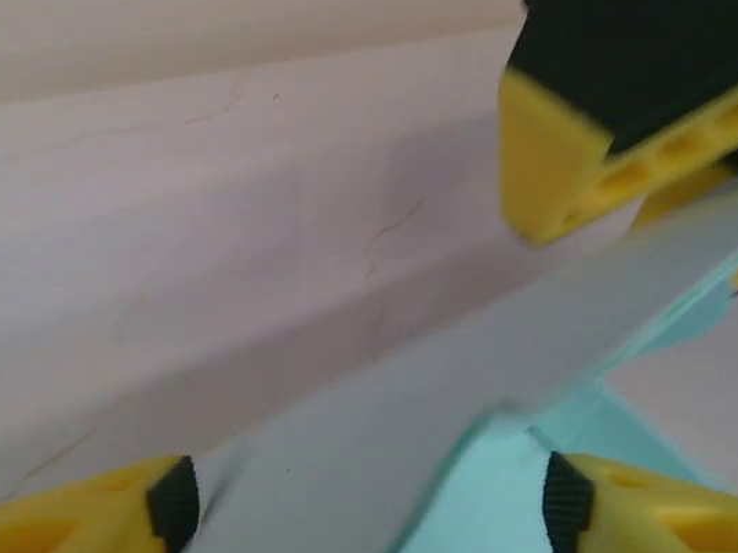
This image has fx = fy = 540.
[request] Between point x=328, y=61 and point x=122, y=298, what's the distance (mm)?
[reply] 315 mm.
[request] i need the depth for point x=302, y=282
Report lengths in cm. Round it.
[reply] 28 cm.
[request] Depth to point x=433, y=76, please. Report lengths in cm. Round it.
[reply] 49 cm.
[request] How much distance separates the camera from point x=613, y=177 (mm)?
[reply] 121 mm.
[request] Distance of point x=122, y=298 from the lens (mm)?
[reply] 260 mm.
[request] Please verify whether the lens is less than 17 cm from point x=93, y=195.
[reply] No.
